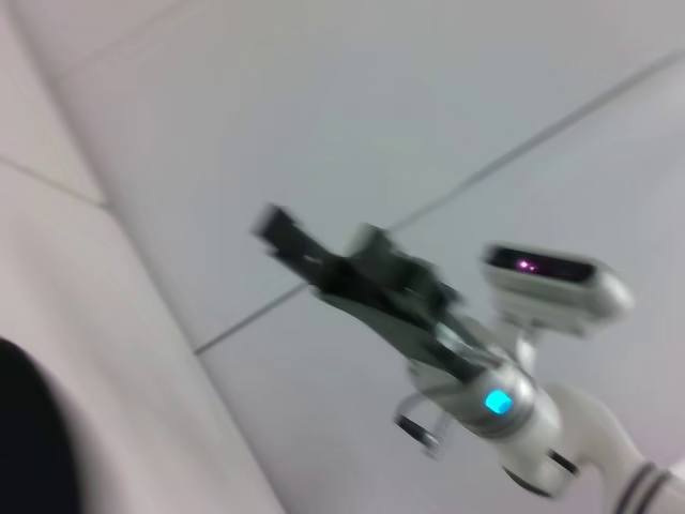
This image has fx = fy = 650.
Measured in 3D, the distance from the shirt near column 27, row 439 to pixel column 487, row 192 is 53 centimeters.
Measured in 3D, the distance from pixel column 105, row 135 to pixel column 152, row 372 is 33 centimeters.
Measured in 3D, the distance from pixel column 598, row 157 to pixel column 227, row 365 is 47 centimeters.
